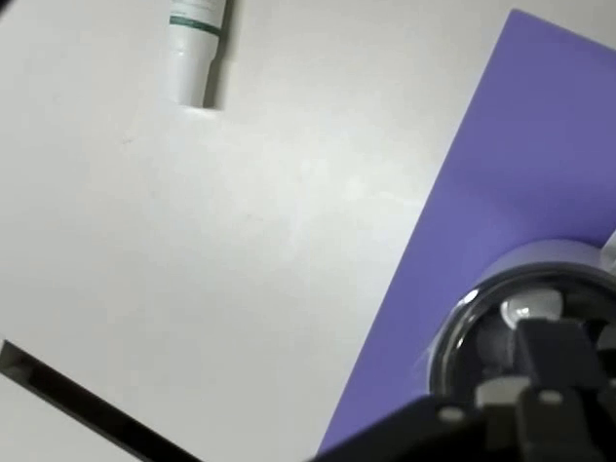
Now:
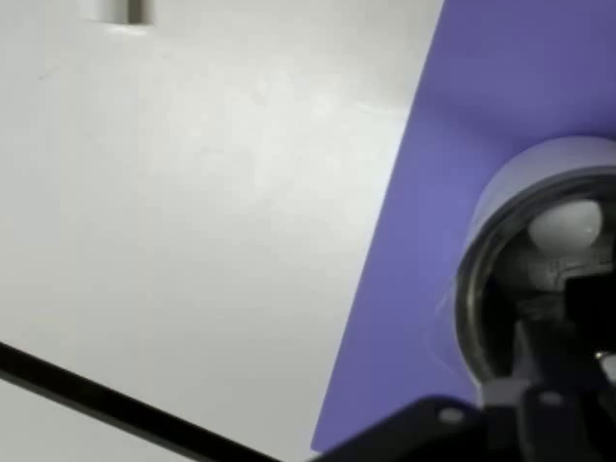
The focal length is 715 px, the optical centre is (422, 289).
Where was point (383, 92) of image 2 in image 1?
[405, 185]
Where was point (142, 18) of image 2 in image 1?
[215, 104]
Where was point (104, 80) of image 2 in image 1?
[174, 150]
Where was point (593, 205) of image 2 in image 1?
[556, 294]
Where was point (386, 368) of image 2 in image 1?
hidden
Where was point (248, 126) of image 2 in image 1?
[287, 200]
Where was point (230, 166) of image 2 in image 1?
[268, 232]
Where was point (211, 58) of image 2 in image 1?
[266, 142]
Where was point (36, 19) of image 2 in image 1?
[128, 95]
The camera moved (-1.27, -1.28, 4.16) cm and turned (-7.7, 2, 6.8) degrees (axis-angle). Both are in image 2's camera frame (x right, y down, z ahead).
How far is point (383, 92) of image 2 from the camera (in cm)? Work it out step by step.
In image 1: (405, 185)
Lens distortion: small
Without the rotation = (405, 185) rotated by (7.7, -2, -6.8) degrees = (361, 89)
Parallax in x = 361 - 383 = -22 px
Pixels from centre = 361 - 422 = -61 px
Depth = (focal length * move right - pixels from centre * move ahead) / parallax = (715 * (-1.27) - (-61) * 4.16) / (-22) = (-908.05 - (-253.76)) / (-22) = -654.29 / (-22) = 29.7 cm
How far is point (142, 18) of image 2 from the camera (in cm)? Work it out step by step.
In image 1: (215, 104)
Lens distortion: small
Without the rotation = (215, 104) rotated by (7.7, -2, -6.8) degrees = (150, 24)
Parallax in x = 150 - 142 = 8 px, too small to triangulate
Depth ~ 29.8 cm
